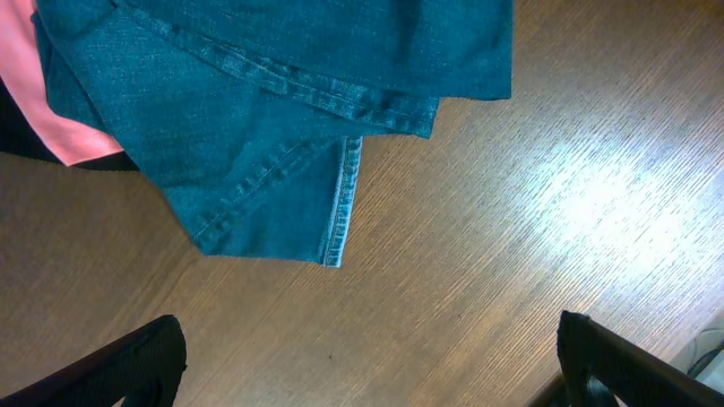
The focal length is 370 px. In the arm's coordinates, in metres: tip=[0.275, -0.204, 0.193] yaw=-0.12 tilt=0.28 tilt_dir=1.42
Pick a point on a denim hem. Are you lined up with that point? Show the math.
Denim hem: at (341, 218)
Where the gripper would land: (357, 208)
Gap right in the image ~ -0.013 m
Gap up in the image ~ -0.007 m
Image right, in the arm's axes = (cos(yaw), sin(yaw)) = (cos(-0.12), sin(-0.12)) = (0.993, -0.120)
Image up, in the arm's axes = (-sin(yaw), cos(yaw)) = (0.120, 0.993)
Move = gap right * image right + gap up * image up = -0.013 * (0.993, -0.120) + (-0.007) * (0.120, 0.993) = (-0.014, -0.005) m
Goal = tip + move = (0.275, -0.204) + (-0.014, -0.005) = (0.261, -0.209) m
Length of the move = sqrt((-0.014)**2 + (-0.005)**2) = 0.015 m
Lined up (within 0.02 m)? 0.015 < 0.02, so yes
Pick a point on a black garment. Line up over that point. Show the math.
Black garment: at (20, 143)
Where the gripper would land: (357, 208)
Gap right in the image ~ -0.220 m
Gap up in the image ~ 0.051 m
Image right, in the arm's axes = (cos(yaw), sin(yaw)) = (cos(-0.12), sin(-0.12)) = (0.993, -0.120)
Image up, in the arm's axes = (-sin(yaw), cos(yaw)) = (0.120, 0.993)
Move = gap right * image right + gap up * image up = -0.220 * (0.993, -0.120) + 0.051 * (0.120, 0.993) = (-0.212, 0.077) m
Goal = tip + move = (0.275, -0.204) + (-0.212, 0.077) = (0.063, -0.127) m
Length of the move = sqrt((-0.212)**2 + 0.077**2) = 0.226 m
Lined up already (within 0.02 m)? 0.226 >= 0.02, so no
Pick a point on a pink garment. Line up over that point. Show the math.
Pink garment: at (79, 145)
Where the gripper would land: (357, 208)
Gap right in the image ~ -0.182 m
Gap up in the image ~ 0.050 m
Image right, in the arm's axes = (cos(yaw), sin(yaw)) = (cos(-0.12), sin(-0.12)) = (0.993, -0.120)
Image up, in the arm's axes = (-sin(yaw), cos(yaw)) = (0.120, 0.993)
Move = gap right * image right + gap up * image up = -0.182 * (0.993, -0.120) + 0.050 * (0.120, 0.993) = (-0.175, 0.071) m
Goal = tip + move = (0.275, -0.204) + (-0.175, 0.071) = (0.100, -0.133) m
Length of the move = sqrt((-0.175)**2 + 0.071**2) = 0.189 m
Lined up already (within 0.02 m)? 0.189 >= 0.02, so no
